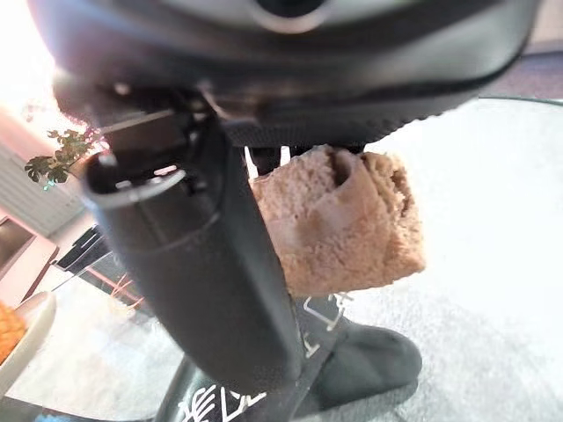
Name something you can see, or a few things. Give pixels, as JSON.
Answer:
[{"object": "brown cloth", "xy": [339, 220]}]

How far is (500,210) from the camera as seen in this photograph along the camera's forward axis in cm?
51.9

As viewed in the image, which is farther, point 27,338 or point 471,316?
point 471,316

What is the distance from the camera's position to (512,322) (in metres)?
0.38

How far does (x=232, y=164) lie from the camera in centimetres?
6.4

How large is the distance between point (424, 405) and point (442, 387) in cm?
3.6

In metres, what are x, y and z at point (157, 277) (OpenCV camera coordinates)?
(-0.028, 0.013, 0.062)

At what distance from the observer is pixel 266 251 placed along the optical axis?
0.08m

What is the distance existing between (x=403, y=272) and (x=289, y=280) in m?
0.04

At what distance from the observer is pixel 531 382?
32.1 centimetres

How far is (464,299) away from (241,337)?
48.4cm

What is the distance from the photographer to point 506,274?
427mm

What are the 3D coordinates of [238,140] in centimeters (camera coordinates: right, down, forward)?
(-1.1, -2.1, 7.2)

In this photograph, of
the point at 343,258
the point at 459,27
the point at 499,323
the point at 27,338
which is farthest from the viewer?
the point at 499,323

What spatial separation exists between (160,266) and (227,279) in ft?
0.05

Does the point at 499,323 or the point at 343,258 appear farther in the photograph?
the point at 499,323

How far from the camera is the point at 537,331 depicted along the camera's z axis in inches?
13.97

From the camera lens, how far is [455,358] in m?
0.38
